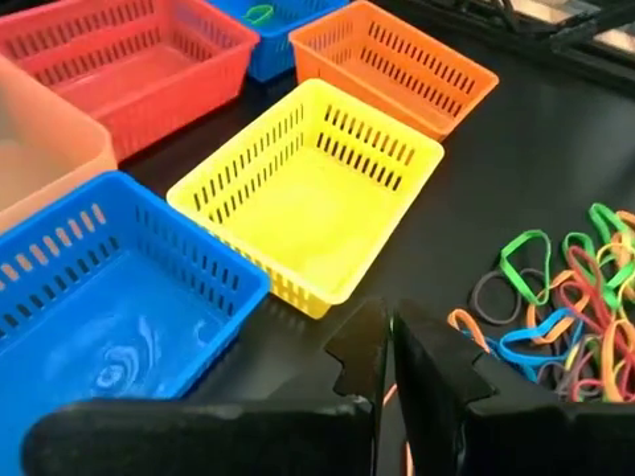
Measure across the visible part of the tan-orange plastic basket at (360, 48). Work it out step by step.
True size ≈ 16.8 cm
Edge pixels: (301, 28), (477, 102)
Size in pixels = √((477 - 301)² + (102 - 28)²) = 191 px
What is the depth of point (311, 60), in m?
0.338
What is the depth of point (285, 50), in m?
0.368
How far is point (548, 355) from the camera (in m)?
0.286
